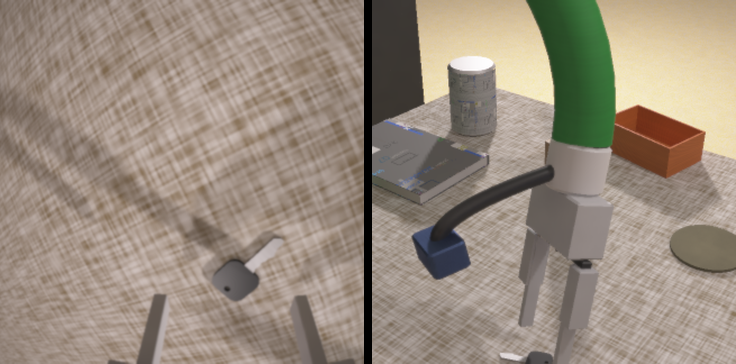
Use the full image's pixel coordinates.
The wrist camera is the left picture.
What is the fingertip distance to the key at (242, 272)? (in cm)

roughly 2.3 cm

